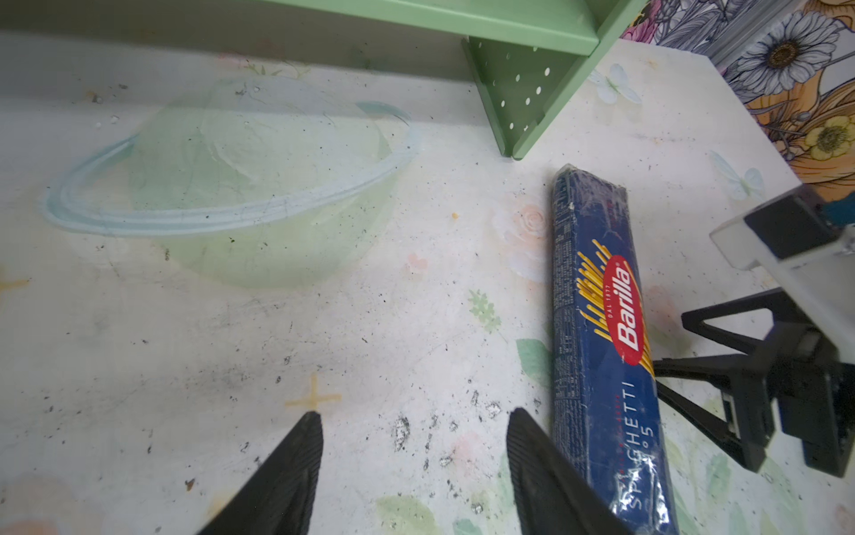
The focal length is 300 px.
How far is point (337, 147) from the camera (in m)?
0.270
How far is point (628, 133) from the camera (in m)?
0.414
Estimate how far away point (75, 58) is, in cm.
23.4
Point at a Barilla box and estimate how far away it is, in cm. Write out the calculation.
Position in the image: (607, 431)
Edge pixels: (554, 361), (648, 346)
Span in the image = √((648 - 554)² + (361 - 346)²) = 95 px
Real span ≈ 6.9 cm
Depth = focal length × real span / span in the image = 300 × 6.9 / 95 = 21.8 cm
